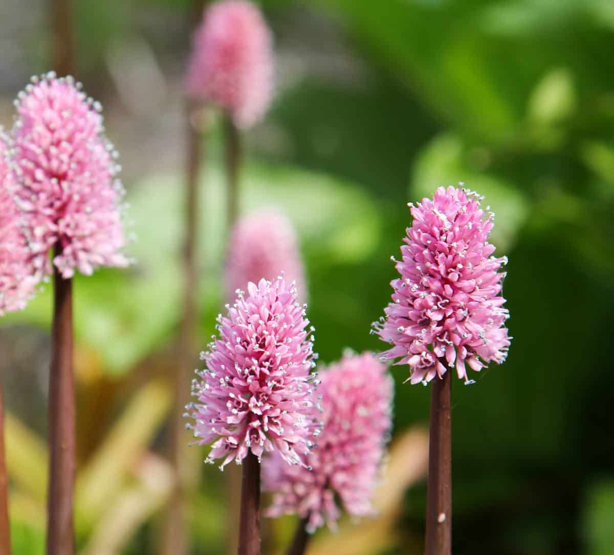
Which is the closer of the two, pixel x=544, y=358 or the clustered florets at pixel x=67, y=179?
clustered florets at pixel x=67, y=179
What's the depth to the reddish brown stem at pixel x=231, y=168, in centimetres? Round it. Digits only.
57
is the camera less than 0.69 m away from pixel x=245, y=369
Yes.
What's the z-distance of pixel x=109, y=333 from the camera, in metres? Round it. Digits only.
0.77
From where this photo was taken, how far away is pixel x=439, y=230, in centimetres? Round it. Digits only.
33
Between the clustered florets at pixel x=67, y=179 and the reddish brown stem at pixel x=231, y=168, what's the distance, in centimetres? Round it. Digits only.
21
